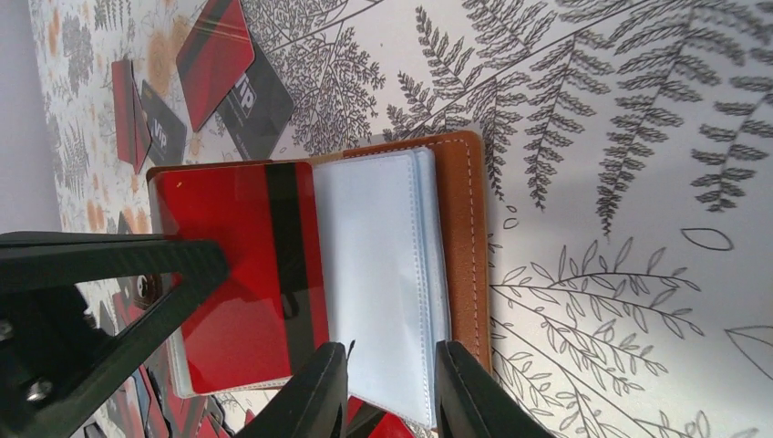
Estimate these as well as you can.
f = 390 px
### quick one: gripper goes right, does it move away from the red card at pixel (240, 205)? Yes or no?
Yes

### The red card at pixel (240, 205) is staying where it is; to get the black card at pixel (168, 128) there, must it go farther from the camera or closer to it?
closer

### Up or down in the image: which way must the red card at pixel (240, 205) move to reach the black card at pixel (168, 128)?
up

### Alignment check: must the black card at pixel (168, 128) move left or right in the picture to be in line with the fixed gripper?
right

